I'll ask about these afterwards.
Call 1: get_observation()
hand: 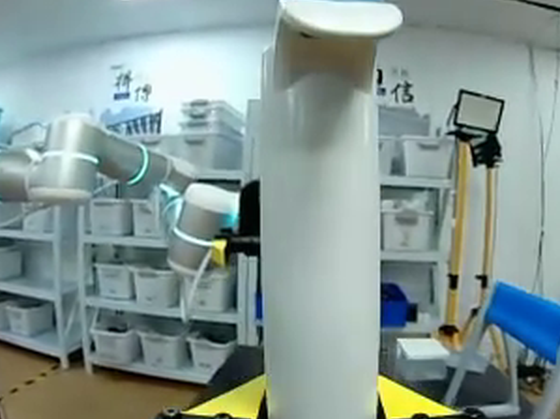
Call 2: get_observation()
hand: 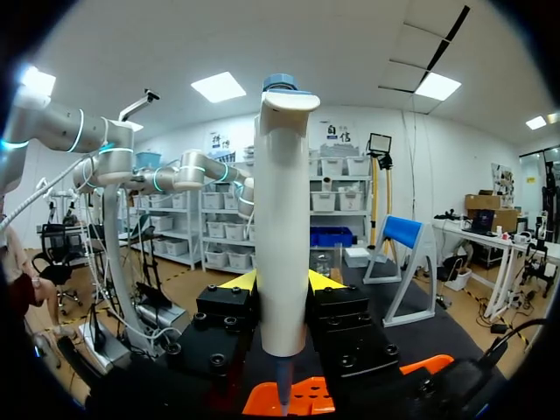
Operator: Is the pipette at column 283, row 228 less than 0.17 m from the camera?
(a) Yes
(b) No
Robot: (a) Yes
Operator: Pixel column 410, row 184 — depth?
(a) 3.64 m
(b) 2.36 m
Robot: (b) 2.36 m
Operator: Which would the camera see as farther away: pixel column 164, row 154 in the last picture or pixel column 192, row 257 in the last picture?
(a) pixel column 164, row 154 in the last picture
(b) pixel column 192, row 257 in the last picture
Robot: (a) pixel column 164, row 154 in the last picture
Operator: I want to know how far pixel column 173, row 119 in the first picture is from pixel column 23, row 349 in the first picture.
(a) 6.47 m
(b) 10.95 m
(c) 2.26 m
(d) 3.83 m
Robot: (c) 2.26 m
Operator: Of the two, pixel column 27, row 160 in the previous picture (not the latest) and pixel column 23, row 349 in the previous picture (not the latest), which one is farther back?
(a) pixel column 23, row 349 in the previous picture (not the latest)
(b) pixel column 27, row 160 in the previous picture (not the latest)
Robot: (a) pixel column 23, row 349 in the previous picture (not the latest)
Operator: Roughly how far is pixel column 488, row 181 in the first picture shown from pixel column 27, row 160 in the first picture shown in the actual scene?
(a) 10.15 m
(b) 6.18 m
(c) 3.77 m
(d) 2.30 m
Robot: (d) 2.30 m
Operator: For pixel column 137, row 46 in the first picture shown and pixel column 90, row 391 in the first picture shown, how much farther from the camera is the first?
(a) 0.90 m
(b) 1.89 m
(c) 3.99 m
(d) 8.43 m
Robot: (a) 0.90 m
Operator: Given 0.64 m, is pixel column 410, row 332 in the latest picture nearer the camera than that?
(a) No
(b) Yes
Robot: (b) Yes
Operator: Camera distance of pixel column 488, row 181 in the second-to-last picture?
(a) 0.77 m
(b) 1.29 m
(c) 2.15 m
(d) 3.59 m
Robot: (c) 2.15 m
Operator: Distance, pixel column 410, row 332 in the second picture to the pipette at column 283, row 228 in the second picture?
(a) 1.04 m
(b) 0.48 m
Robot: (b) 0.48 m
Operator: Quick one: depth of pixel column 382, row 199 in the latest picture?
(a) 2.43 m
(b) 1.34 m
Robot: (a) 2.43 m
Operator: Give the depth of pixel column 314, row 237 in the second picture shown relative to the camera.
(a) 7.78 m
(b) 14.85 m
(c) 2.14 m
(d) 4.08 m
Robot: (c) 2.14 m
